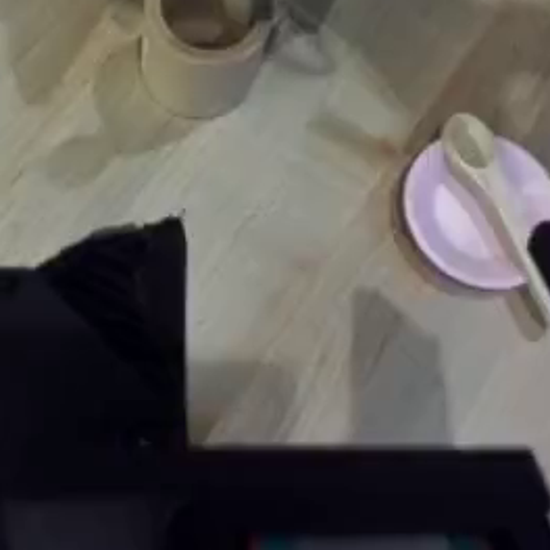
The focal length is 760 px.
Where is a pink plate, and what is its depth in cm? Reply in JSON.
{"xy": [446, 223], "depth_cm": 37.2}
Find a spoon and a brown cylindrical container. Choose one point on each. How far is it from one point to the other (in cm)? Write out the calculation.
Spoon: at (469, 140), depth ≈ 37.4 cm
Brown cylindrical container: at (196, 84), depth ≈ 35.0 cm
Difference across the image ≈ 13.7 cm
Depth difference = 37.4 - 35.0 = 2.4 cm
Straight-line distance = √(difference across the image² + depth difference²) = √(13.7² + 2.4²) = 13.9 cm
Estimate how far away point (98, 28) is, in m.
0.395
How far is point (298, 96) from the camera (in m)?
0.393
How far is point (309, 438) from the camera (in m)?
0.337
